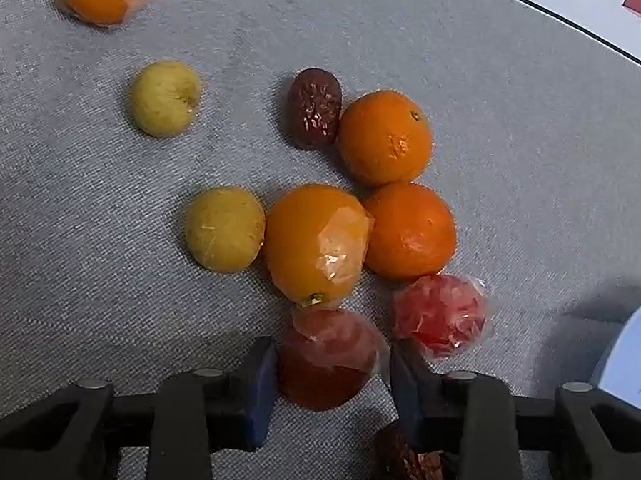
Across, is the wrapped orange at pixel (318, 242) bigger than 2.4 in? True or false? false
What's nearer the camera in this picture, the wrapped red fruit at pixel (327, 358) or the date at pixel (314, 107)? the wrapped red fruit
